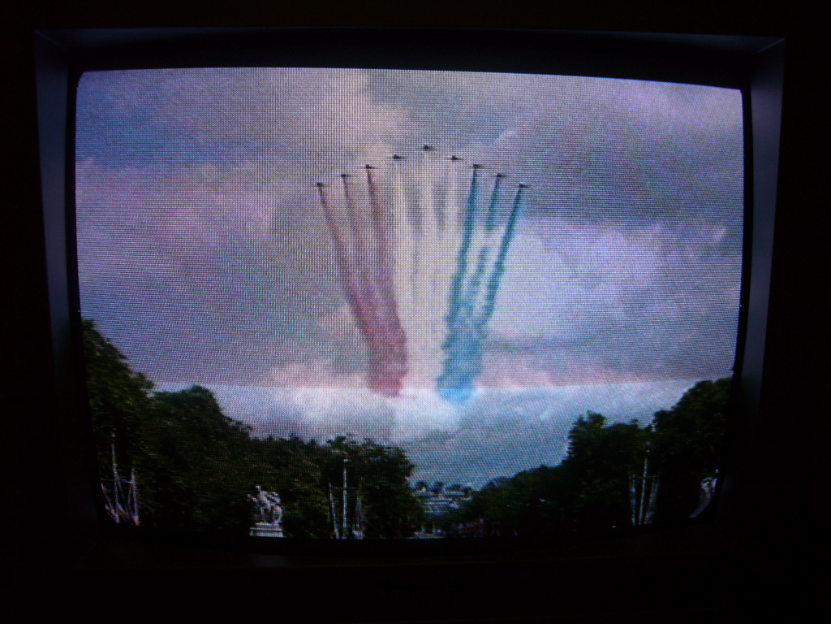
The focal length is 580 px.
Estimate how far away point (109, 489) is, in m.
0.314
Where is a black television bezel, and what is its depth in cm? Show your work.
Pixel: (407, 52)
Edges: (46, 220), (773, 197)
Size in pixels = √((773 - 46)² + (220 - 197)²) = 727 px
Real size ≈ 37.0 cm
Distance from the camera = focal length × real size / size in pixels = 580 × 37.0 / 727 = 29.5 cm
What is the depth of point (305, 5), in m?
0.274
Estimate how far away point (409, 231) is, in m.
0.290
